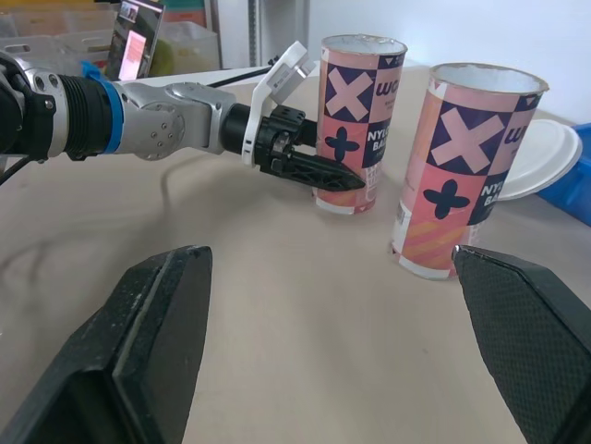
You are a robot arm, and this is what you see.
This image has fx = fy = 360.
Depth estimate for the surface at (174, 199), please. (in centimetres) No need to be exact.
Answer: Around 36 centimetres.
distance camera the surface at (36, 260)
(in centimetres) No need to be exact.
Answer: The surface at (36, 260) sits about 29 centimetres away.
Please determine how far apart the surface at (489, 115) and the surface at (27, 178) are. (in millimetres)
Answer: Somewhere around 438 millimetres.
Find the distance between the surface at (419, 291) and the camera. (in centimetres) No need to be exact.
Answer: About 27 centimetres from the camera.
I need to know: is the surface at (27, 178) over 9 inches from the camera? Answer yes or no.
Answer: yes
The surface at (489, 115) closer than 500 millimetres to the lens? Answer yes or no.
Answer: yes
